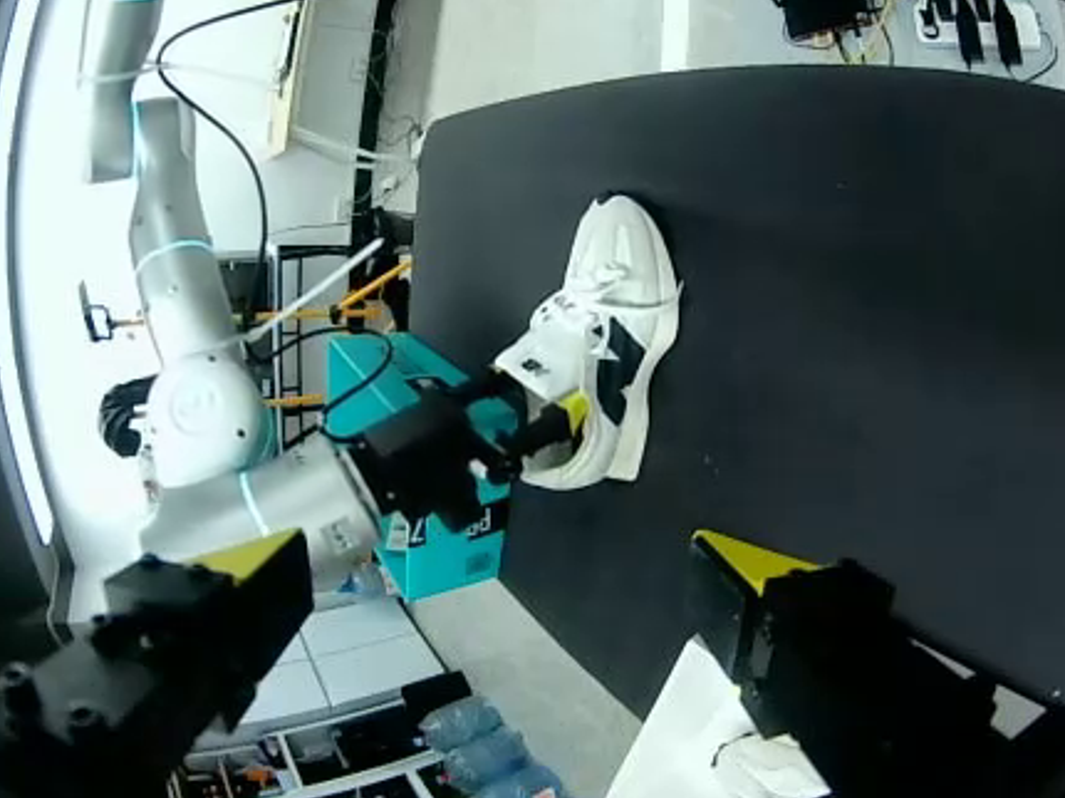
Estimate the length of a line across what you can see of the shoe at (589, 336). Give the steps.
Actual size ≈ 28.1 cm
Edge pixels: (547, 486), (628, 200)
Apparent size = √((628 - 547)² + (486 - 200)²) = 297 px
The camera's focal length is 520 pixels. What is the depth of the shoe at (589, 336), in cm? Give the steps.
Depth = focal length · actual size / apparent size = 520 · 28.1 / 297 = 49.2 cm
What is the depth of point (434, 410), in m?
0.417
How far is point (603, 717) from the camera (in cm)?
167.1
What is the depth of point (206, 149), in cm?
264.6
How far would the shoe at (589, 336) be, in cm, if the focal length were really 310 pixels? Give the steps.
Depth = focal length · actual size / apparent size = 310 · 28.1 / 297 = 29.3 cm
